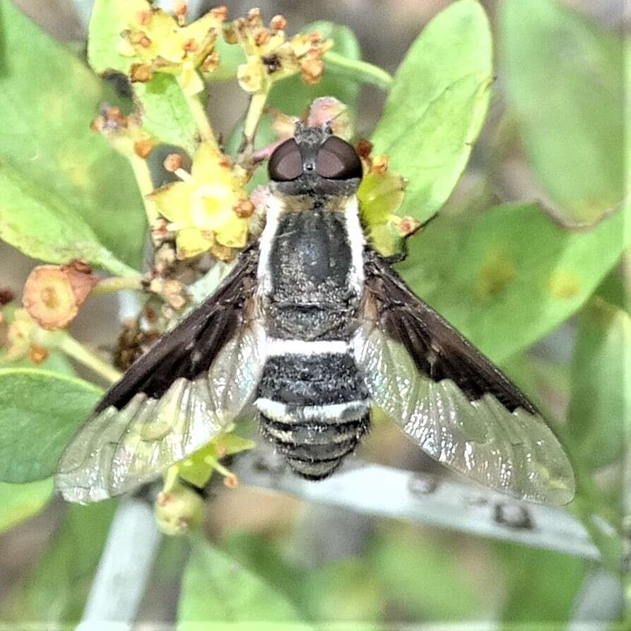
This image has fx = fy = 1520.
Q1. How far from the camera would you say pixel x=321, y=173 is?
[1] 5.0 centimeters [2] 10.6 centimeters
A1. [1]

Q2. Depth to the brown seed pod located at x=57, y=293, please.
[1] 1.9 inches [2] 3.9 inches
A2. [1]

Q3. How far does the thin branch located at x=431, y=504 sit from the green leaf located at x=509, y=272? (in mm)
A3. 9 millimeters

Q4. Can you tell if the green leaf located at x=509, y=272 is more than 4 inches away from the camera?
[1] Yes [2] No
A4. [2]

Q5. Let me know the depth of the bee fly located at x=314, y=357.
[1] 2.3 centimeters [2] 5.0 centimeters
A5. [2]

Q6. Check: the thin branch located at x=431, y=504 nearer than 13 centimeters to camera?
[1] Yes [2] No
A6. [1]

